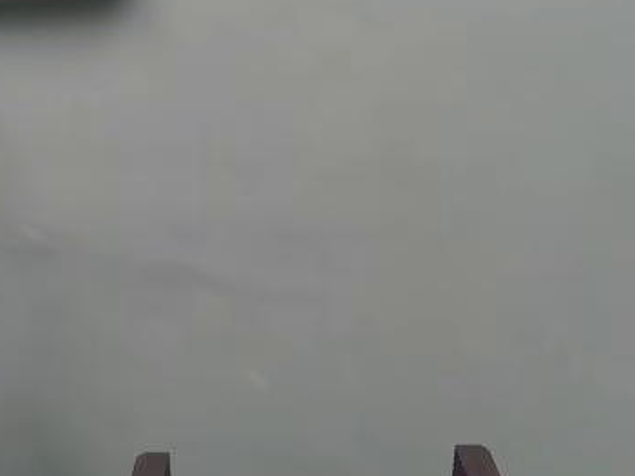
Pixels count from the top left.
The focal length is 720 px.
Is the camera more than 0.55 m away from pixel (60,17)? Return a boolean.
true
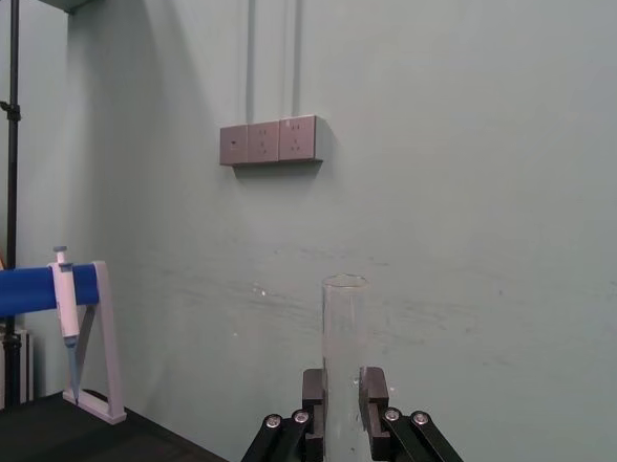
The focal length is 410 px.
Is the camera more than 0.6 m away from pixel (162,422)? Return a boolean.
true
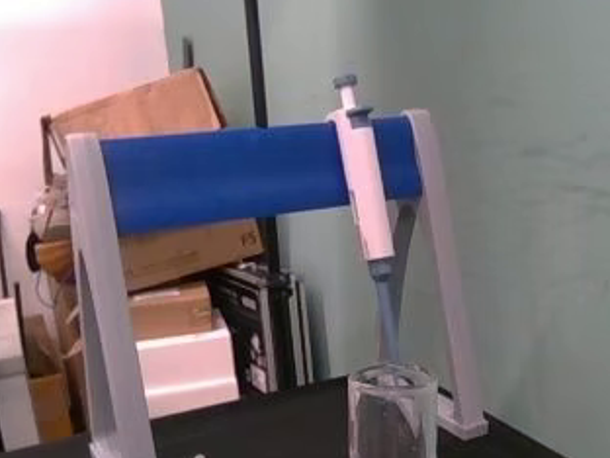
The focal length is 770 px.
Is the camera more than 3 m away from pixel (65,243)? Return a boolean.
false
